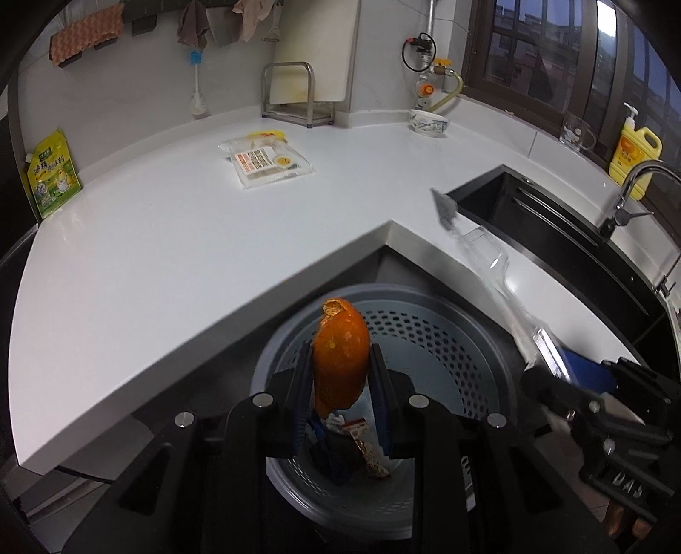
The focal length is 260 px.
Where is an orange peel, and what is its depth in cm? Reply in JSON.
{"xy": [340, 362], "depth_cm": 11.3}
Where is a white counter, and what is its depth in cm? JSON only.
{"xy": [170, 238], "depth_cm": 23.1}
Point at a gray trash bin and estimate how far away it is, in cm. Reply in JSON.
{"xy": [468, 341], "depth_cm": 27.9}
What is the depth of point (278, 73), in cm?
50.5
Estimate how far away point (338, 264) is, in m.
0.253
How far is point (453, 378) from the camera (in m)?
0.315
